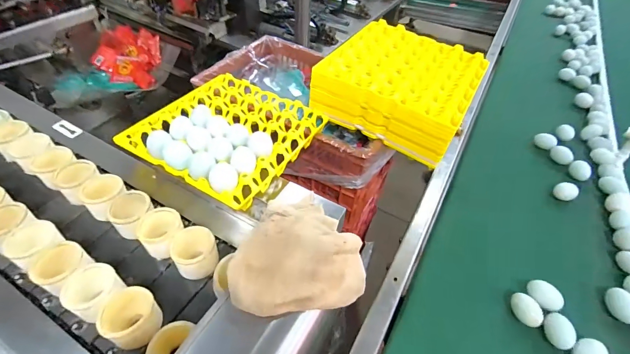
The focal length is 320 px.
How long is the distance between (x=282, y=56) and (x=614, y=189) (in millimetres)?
905

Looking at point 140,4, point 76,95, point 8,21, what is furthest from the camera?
point 140,4

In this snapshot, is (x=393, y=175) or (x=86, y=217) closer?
(x=86, y=217)

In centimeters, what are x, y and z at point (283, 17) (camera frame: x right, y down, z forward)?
(-16.0, -80.5, 162.0)

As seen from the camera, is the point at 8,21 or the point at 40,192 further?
the point at 8,21

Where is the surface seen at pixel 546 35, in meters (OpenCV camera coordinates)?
(1.080, -0.662, 1.500)

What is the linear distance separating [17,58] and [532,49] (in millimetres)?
2021

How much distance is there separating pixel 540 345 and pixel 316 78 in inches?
24.40

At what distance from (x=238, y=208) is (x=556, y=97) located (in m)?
1.173

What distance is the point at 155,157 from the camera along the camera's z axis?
53.0cm

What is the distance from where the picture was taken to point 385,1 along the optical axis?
204.1cm

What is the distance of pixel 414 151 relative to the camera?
610 mm

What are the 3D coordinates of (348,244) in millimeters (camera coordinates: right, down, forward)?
(45, 89, 424)

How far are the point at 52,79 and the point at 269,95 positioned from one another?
1.151 m

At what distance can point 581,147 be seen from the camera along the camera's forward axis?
923mm

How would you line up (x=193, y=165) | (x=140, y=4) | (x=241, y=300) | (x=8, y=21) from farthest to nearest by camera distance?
(x=140, y=4) → (x=8, y=21) → (x=193, y=165) → (x=241, y=300)

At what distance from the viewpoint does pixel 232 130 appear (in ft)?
1.934

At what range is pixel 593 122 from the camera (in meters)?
0.962

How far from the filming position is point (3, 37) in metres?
1.041

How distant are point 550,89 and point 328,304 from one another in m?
1.234

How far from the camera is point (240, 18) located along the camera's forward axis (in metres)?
1.579

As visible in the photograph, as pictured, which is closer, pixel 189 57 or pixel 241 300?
pixel 241 300

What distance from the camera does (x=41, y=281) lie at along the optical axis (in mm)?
407
